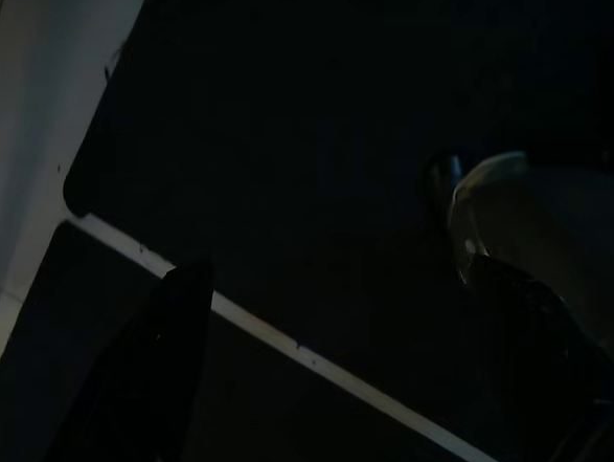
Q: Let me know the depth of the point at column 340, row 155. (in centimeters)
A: 57.4 cm, roughly.
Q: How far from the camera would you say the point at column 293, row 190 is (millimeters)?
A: Depth: 594 mm.
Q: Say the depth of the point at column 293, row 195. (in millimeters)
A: Approximately 596 mm.
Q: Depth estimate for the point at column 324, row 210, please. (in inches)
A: Its depth is about 23.5 in.
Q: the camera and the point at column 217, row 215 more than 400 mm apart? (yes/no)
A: Yes.
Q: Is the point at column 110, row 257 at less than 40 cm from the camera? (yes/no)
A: No.
